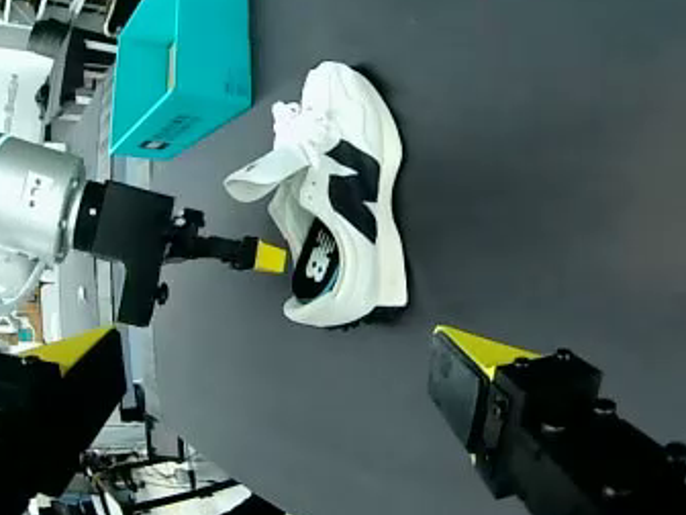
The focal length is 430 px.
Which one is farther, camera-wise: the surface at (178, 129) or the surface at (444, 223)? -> the surface at (178, 129)
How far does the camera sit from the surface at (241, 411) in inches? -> 27.2 inches
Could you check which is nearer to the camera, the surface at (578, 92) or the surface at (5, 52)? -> the surface at (578, 92)
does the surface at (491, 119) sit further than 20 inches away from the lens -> no
